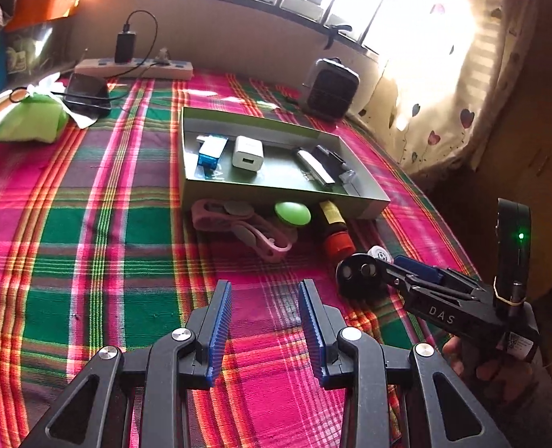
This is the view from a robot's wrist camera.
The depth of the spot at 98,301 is 12.4 cm.
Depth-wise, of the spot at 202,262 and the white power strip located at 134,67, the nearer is the spot at 202,262.
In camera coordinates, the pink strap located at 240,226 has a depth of 19.5 cm.
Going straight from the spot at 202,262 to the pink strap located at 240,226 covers 4.1 cm.
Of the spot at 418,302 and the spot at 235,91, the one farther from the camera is the spot at 235,91.
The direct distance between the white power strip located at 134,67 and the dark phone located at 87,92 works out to 15.4 cm.
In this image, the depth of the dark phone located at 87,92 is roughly 24.1 cm.
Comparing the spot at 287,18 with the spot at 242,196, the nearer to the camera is the spot at 242,196.
